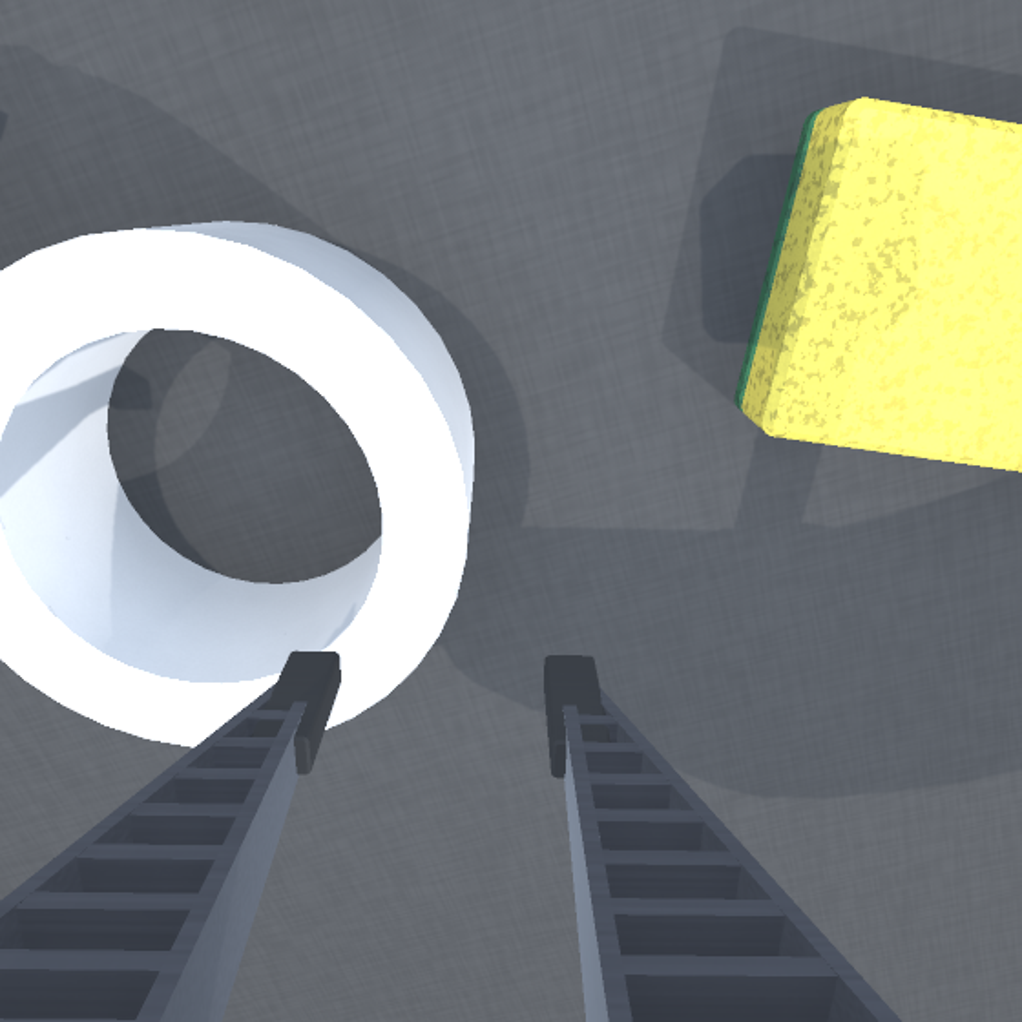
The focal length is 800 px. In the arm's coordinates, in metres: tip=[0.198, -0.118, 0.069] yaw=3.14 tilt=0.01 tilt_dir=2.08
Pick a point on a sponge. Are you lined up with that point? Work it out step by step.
Sponge: at (895, 289)
Where the gripper would land: (458, 540)
Error right in the picture ≈ 0.092 m
Error up in the picture ≈ 0.070 m
Picture right, in the arm's axes = (cos(yaw), sin(yaw)) = (cos(3.14), sin(3.14)) = (-1.000, 0.002)
Picture up, in the arm's axes = (-sin(yaw), cos(yaw)) = (-0.002, -1.000)
Move = error right × picture right + error up × picture up = 0.092 × (-1.000, 0.002) + 0.070 × (-0.002, -1.000) = (-0.092, -0.070) m
Goal = tip + move = (0.198, -0.118) + (-0.092, -0.070) = (0.106, -0.188) m
Length of the move = √((-0.092)² + (-0.070)²) = 0.116 m
Lined up (within 0.02 m)? 0.116 ≥ 0.02, so no
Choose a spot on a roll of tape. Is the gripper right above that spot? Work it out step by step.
Roll of tape: at (135, 592)
Where the gripper would land: (458, 540)
Error right in the picture ≈ -0.076 m
Error up in the picture ≈ -0.004 m
Picture right, in the arm's axes = (cos(yaw), sin(yaw)) = (cos(3.14), sin(3.14)) = (-1.000, 0.002)
Picture up, in the arm's axes = (-sin(yaw), cos(yaw)) = (-0.002, -1.000)
Move = error right × picture right + error up × picture up = -0.076 × (-1.000, 0.002) + (-0.004) × (-0.002, -1.000) = (0.076, 0.004) m
Goal = tip + move = (0.198, -0.118) + (0.076, 0.004) = (0.274, -0.114) m
Length of the move = √(0.076² + 0.004²) = 0.076 m
Lined up (within 0.02 m)? 0.076 ≥ 0.02, so no
